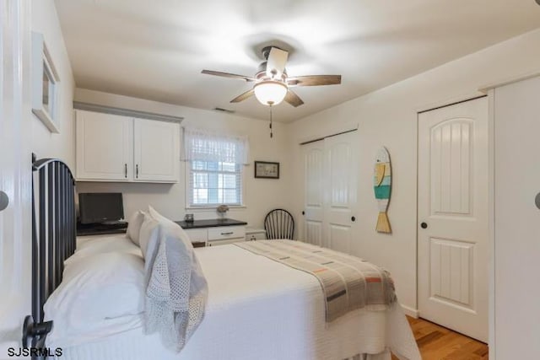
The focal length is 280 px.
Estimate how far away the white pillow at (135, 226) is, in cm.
206.8
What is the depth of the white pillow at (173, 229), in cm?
147.4
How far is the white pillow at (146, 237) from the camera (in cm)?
141.2
